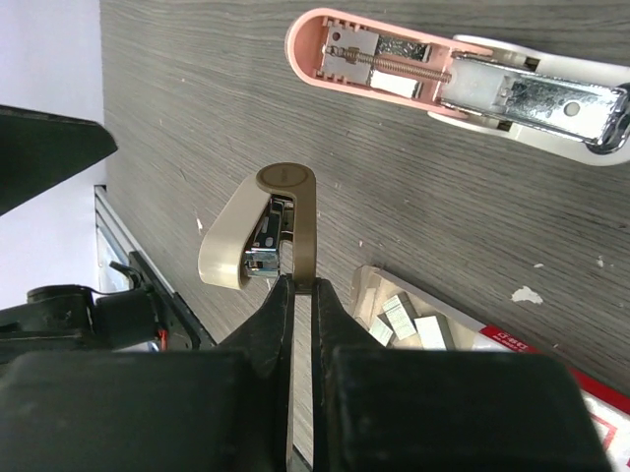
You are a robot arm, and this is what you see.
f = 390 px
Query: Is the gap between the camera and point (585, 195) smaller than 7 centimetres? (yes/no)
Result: No
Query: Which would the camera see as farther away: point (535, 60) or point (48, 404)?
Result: point (535, 60)
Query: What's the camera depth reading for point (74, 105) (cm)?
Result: 57
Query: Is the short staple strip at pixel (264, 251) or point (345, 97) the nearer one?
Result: short staple strip at pixel (264, 251)
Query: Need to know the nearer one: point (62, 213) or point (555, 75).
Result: point (555, 75)
